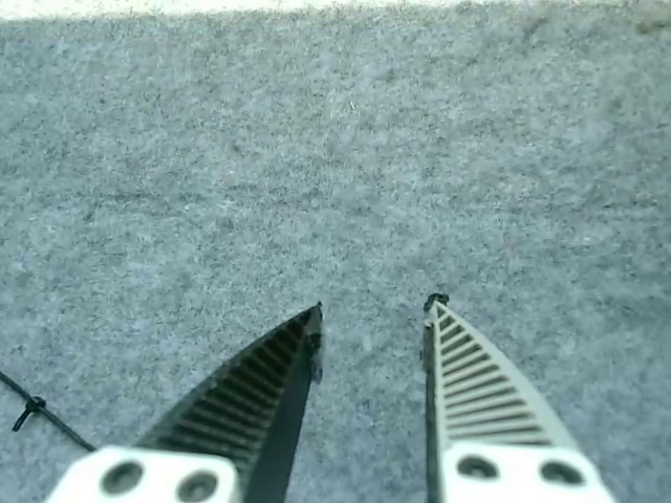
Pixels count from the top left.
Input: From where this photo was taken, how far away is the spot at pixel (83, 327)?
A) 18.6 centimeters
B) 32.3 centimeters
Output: A
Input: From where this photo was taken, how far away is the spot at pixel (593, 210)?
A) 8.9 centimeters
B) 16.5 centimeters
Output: B
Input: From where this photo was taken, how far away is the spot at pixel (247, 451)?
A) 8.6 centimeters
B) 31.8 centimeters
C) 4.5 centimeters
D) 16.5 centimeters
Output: A
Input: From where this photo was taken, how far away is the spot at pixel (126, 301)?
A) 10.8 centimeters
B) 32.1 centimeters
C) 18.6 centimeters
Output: C
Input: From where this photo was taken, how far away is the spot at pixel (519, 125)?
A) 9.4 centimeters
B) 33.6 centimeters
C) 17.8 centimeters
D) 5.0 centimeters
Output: C
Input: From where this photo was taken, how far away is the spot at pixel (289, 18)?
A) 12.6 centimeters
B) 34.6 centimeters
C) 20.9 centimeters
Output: C
